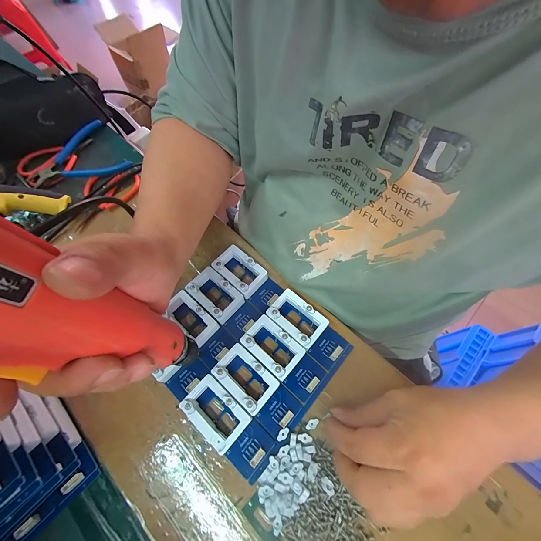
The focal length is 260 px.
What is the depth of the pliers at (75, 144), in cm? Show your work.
Opposite edges: (34, 178), (103, 124)
Physical size across the line of sight ≈ 13.9 cm
Size in the image = √((103 - 34)² + (178 - 124)²) = 88 px
Distance = focal length · physical size / size in the image = 260 · 13.9 / 88 = 41.1 cm
